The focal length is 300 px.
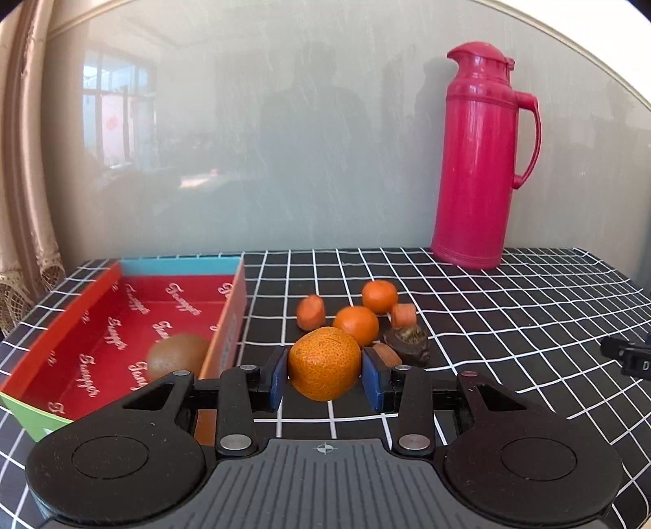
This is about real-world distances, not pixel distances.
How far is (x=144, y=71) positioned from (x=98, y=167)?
204mm

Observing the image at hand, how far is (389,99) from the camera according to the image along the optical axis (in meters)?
0.450

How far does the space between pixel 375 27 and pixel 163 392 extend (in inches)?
22.87

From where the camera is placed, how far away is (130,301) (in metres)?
0.332

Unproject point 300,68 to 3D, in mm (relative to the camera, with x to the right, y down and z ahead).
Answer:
(-43, -355, 416)

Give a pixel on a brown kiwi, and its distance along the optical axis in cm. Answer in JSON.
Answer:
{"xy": [177, 355], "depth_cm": 20.2}

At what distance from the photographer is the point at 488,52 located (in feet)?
1.068

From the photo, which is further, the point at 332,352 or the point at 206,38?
the point at 206,38

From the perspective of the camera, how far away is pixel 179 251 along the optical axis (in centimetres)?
53.1

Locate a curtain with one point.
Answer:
(25, 183)

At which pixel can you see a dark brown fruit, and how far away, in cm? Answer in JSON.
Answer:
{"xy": [408, 344], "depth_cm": 25.3}

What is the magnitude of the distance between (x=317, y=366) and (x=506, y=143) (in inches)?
18.14

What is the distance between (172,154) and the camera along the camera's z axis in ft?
1.496

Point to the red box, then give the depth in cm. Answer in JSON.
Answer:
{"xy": [81, 326], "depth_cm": 23.2}

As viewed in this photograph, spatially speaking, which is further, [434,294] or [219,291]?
[434,294]

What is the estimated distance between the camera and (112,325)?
0.946ft

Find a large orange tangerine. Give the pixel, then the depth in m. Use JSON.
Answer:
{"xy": [324, 363], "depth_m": 0.122}

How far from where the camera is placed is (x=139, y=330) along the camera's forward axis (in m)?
0.286

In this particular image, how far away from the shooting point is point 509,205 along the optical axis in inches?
17.22

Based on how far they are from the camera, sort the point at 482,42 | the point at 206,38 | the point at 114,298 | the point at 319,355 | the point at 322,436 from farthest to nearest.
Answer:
the point at 206,38 → the point at 482,42 → the point at 114,298 → the point at 322,436 → the point at 319,355

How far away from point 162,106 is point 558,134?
82.1 cm

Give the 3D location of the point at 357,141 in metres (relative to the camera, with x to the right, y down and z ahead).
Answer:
(0.054, -0.239, 0.480)
